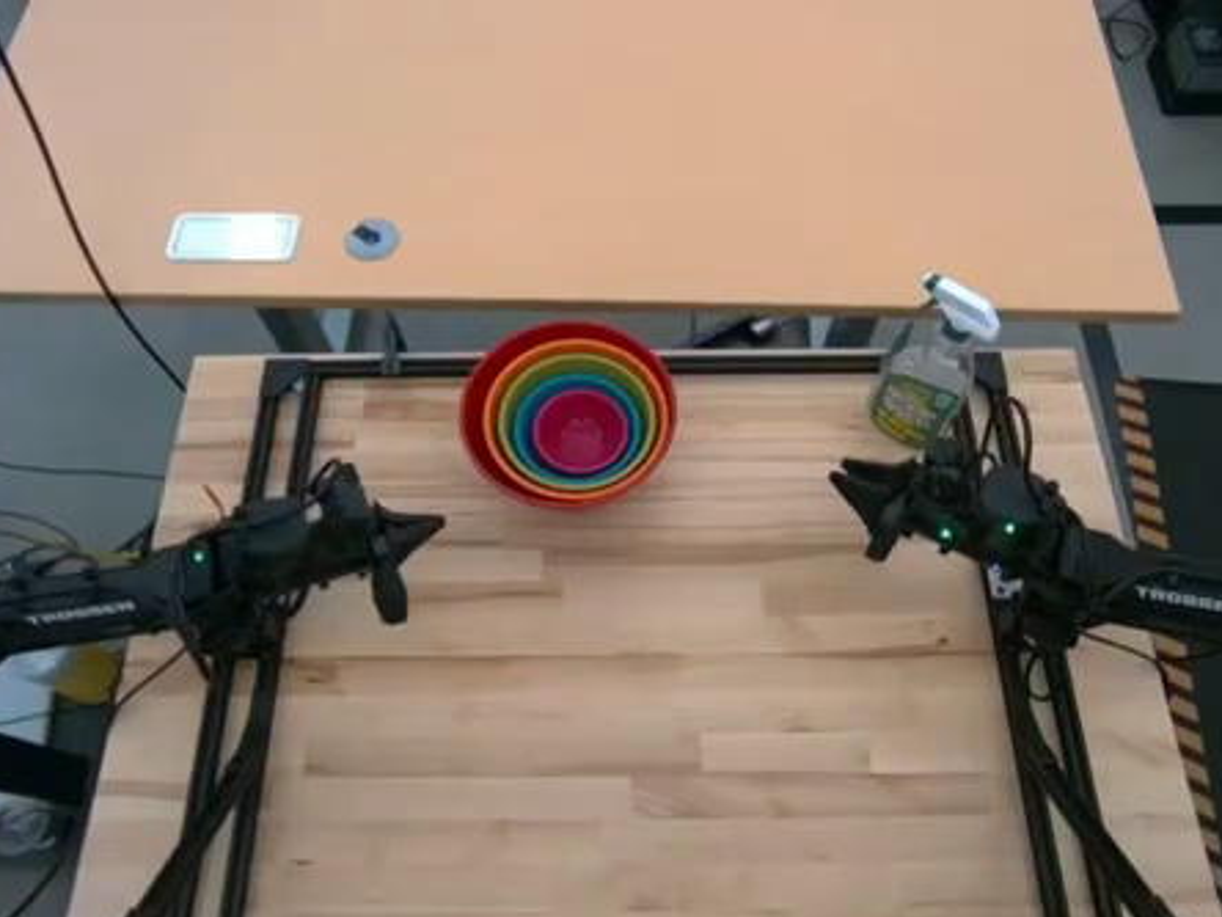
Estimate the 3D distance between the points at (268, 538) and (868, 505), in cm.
60.7
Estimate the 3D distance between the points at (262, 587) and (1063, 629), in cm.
82.6
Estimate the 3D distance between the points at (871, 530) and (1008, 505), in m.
0.130
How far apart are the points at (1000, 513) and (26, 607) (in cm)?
90.6
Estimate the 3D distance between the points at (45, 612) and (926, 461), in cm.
85.7
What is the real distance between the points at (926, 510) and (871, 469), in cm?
8.9
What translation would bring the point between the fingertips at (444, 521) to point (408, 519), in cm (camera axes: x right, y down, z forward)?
-3.5, -0.4, -2.2
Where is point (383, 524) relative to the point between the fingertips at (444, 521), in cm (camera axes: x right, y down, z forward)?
-5.8, 0.2, -3.5
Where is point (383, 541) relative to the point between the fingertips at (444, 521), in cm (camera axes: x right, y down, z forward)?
-5.2, 1.9, -5.6
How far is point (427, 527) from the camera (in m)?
0.963
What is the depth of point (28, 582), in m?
0.815
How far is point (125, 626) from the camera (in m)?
0.880
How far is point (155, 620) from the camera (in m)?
0.890
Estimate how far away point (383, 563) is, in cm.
92.3
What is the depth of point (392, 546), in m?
0.923
